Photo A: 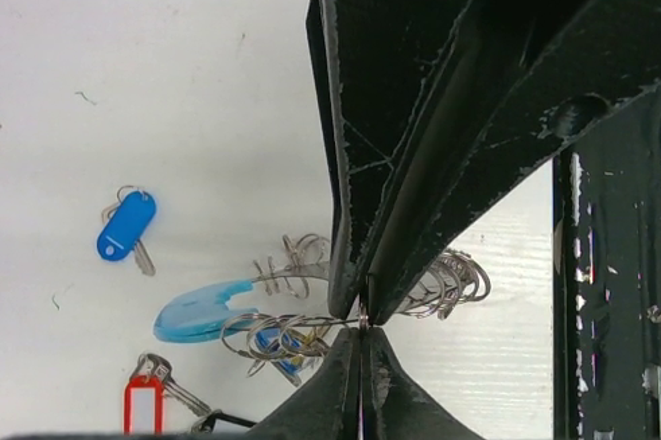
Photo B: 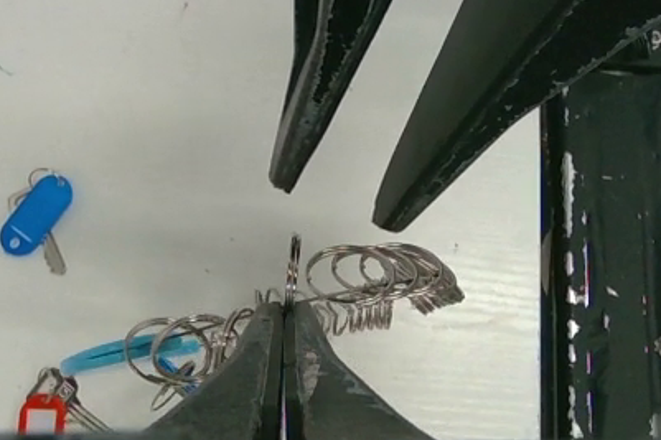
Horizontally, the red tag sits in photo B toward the left.
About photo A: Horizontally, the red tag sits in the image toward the left.
